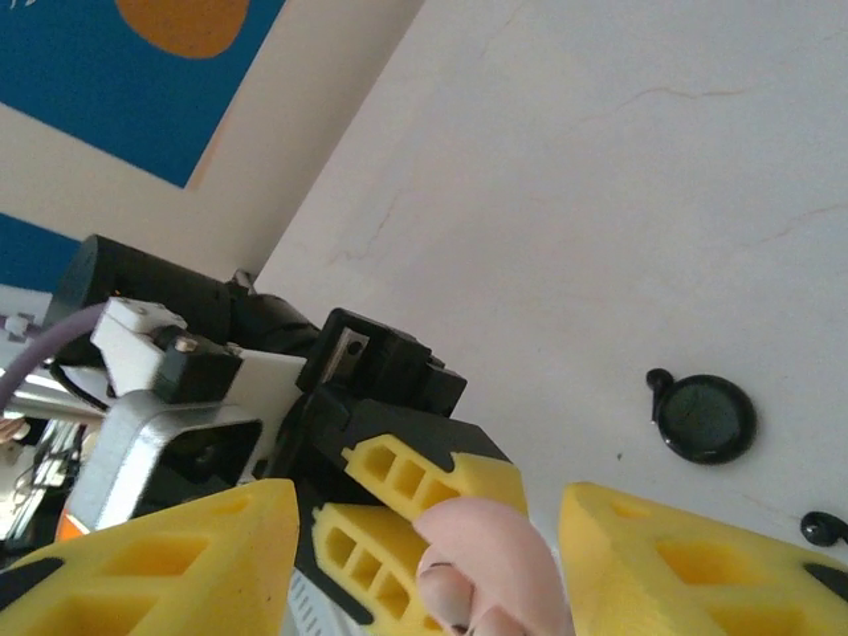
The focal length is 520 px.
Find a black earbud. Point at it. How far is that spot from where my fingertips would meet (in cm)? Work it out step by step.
Where the fingertips would meet: pixel (428, 504), depth: about 9.4 cm
Black earbud: pixel (823, 529), depth: about 23.8 cm
Ahead = object depth - fingertip depth = 23.8 - 9.4 = 14.4 cm
Right of the fingertips: about 18.5 cm
Down from the fingertips: about 6.4 cm
Straight-line distance = sqrt(ahead^2 + right^2 + down^2) = sqrt(14.4^2 + 18.5^2 + 6.4^2) = 24.3 cm
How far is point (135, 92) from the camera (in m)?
0.627
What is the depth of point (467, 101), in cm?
54.2
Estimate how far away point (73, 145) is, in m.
0.622
